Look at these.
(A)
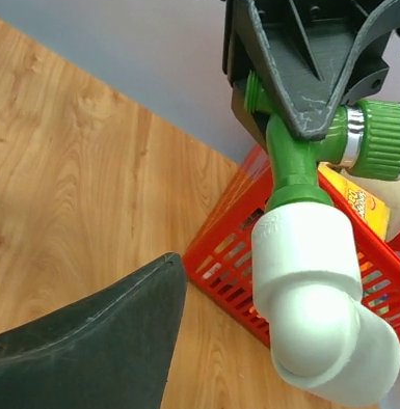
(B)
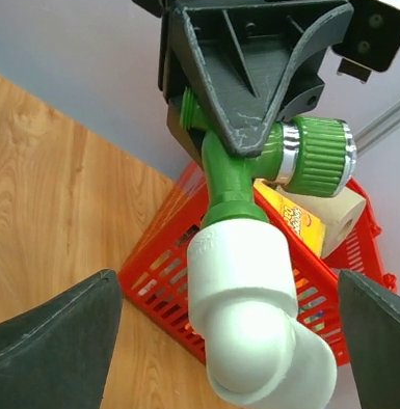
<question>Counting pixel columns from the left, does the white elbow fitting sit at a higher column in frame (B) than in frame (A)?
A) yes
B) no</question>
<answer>B</answer>
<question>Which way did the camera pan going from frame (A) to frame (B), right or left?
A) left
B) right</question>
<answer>B</answer>
